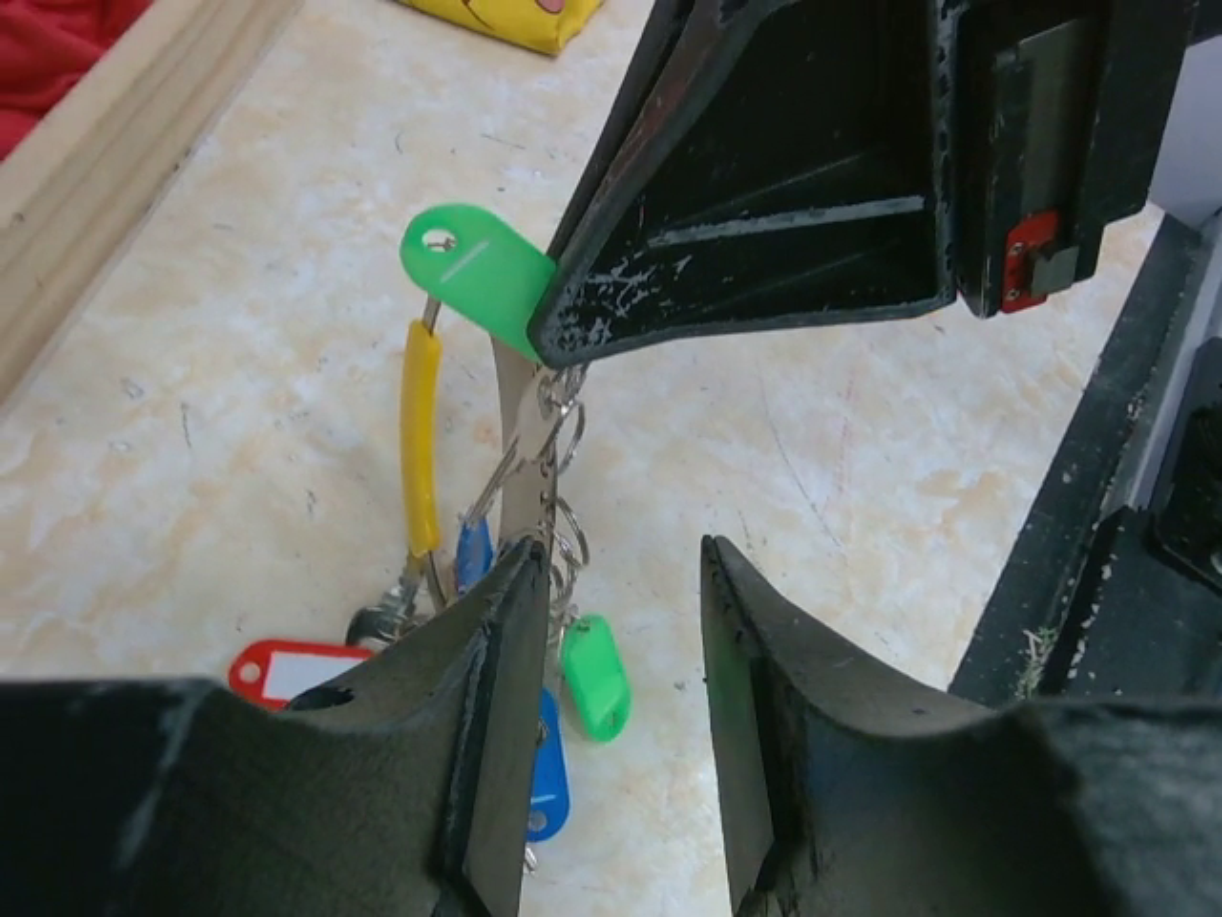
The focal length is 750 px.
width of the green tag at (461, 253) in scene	19 mm
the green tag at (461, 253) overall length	28 mm
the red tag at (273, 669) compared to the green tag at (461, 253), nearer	the green tag
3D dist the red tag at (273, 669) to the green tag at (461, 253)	162 mm
